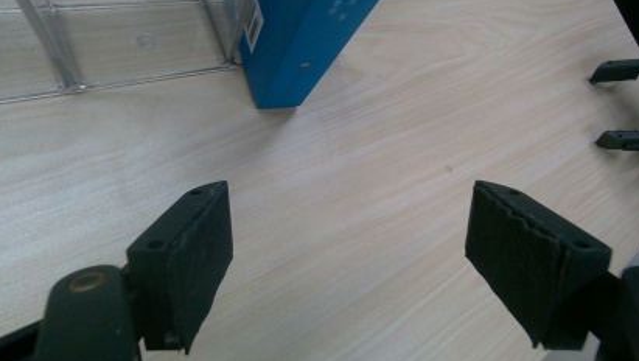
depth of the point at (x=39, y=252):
14.2 centimetres
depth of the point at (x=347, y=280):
19.5 centimetres
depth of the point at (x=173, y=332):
6.5 centimetres
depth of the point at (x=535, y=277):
7.2 centimetres
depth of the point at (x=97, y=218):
15.3 centimetres
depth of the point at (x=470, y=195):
25.0 centimetres
